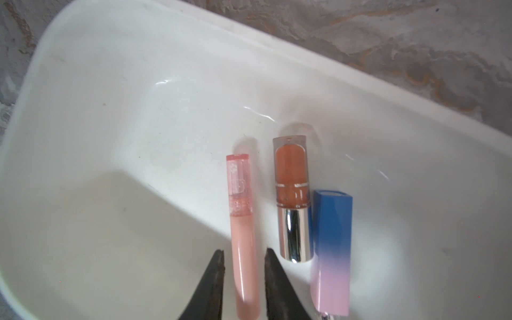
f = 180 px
How far ahead of the fingertips is the storage box seen at [139, 55], measured along the gripper's pointing direction (inches)? Use a full sentence. Projected onto the approach axis, the distance from the fingertips to the storage box seen at [139, 55] comes to 2.5 in.
Camera view: the storage box seen at [139, 55] left or right of the gripper? Use a full sentence. In the photo, the storage box seen at [139, 55] is found to the left of the gripper.
In the wrist cam, what up/down offset separates the end effector's pointing axis from the storage box seen at [139, 55] (inches)? Use a full sentence. In the wrist view, the vertical jog that puts the tool tip in line with the storage box seen at [139, 55] is 3.6 in up.
